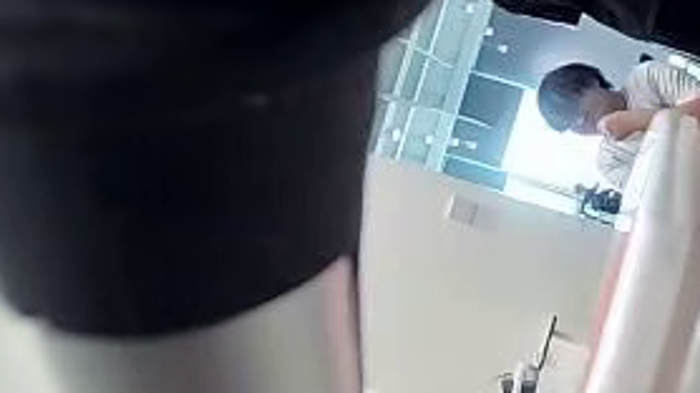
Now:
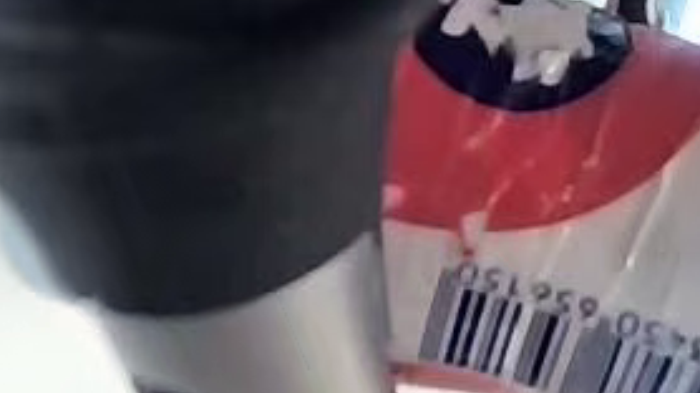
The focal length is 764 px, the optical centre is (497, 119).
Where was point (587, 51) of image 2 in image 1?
moved
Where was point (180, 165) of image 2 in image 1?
on the gripper
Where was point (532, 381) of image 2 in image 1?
moved
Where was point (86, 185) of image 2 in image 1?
on the gripper
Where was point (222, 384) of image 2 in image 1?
on the gripper
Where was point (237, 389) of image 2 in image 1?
on the gripper
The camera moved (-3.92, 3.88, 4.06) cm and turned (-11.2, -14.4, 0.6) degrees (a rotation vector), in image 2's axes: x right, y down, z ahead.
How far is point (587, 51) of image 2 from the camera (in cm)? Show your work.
Match in image 1: it moved, so can't triangulate
Depth by eye ≈ 10.1 cm
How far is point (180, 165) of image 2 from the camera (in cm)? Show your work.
Match in image 1: it moves with the camera, so can't triangulate
Depth by eye ≈ 5.8 cm
